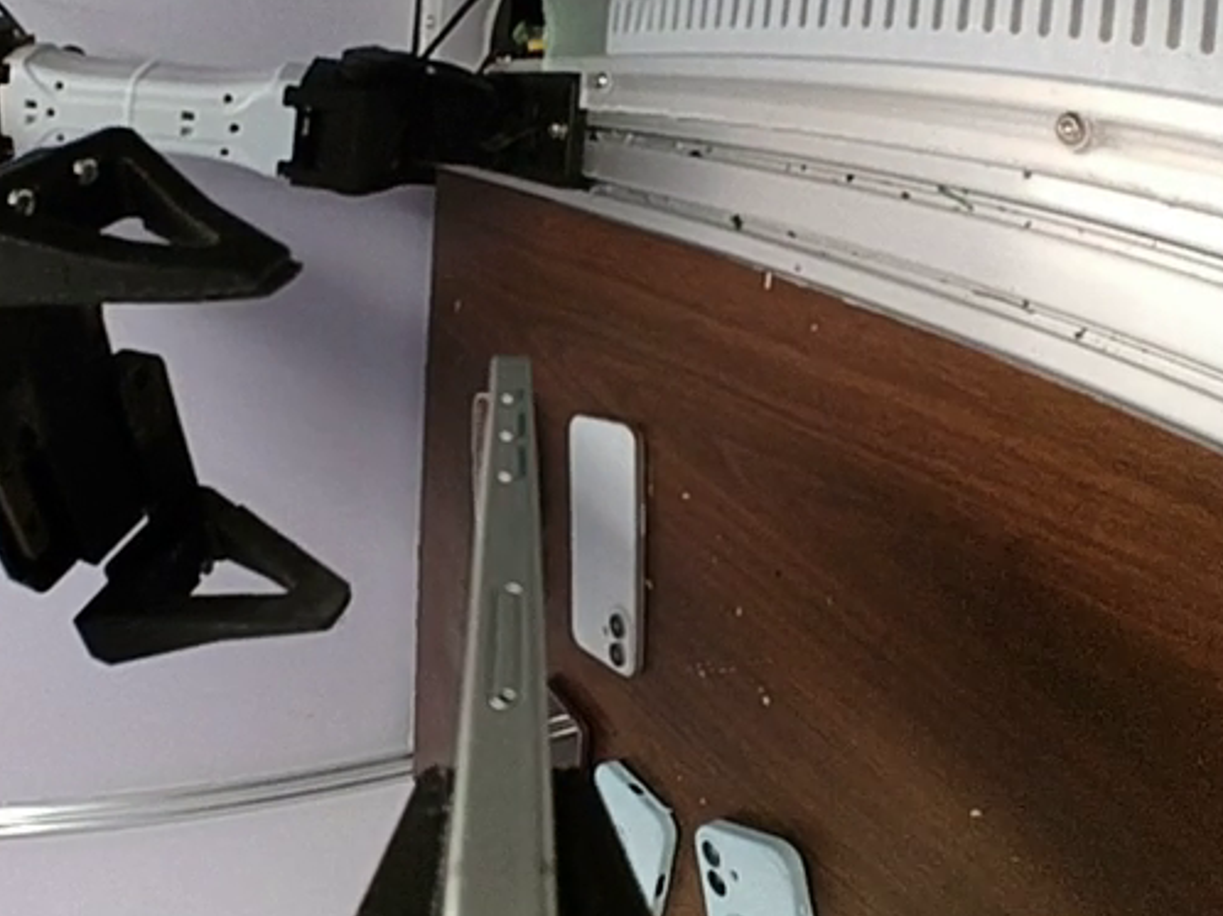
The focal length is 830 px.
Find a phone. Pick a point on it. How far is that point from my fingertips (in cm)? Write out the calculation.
Where the fingertips would meet: at (506, 807), depth: about 9.3 cm
Phone: at (602, 445), depth: about 45.9 cm
Ahead = object depth - fingertip depth = 45.9 - 9.3 = 36.6 cm
Right of the fingertips: about 5.8 cm
Down from the fingertips: about -1.6 cm
Total distance = sqrt(ahead^2 + right^2 + down^2) = sqrt(36.6^2 + 5.8^2 + (-1.6)^2) = 37.1 cm
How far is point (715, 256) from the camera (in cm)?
36.8
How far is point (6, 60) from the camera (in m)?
0.41
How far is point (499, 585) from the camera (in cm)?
9.0
